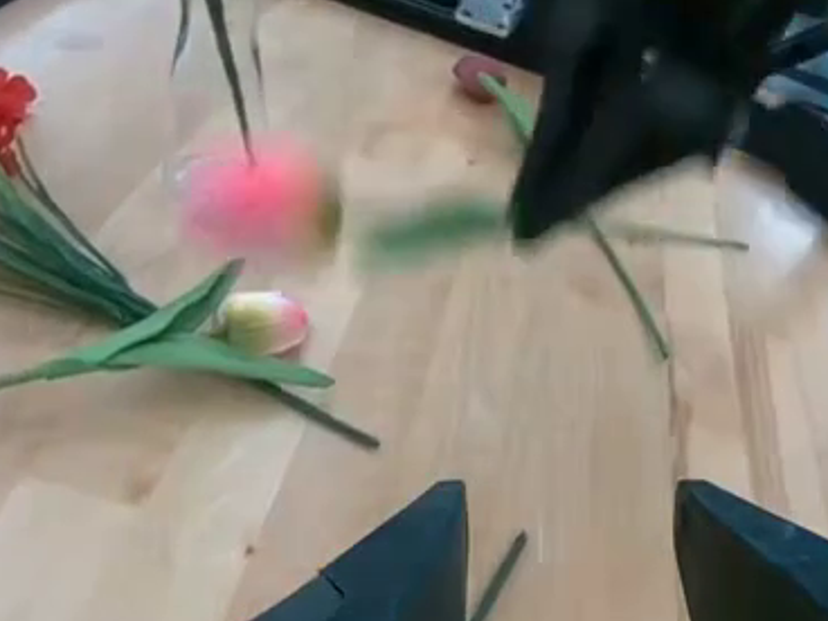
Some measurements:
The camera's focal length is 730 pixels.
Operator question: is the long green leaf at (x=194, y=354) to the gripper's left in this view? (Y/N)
Y
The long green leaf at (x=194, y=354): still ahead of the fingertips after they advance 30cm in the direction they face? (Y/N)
N
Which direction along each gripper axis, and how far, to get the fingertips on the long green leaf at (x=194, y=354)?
left 14.7cm / down 3.6cm / forward 21.1cm
